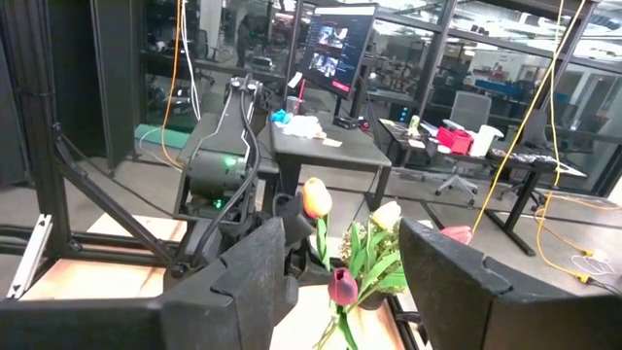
vertical offset of the leaf at (x=392, y=258) from the tool axis in the gripper frame? (in inches)
Down: 9.5 in

For this image, determine the depth of the leaf at (x=392, y=258). (in inches)
About 19.6 in

Is the leaf at (x=392, y=258) left or right of the robot hand?
Right

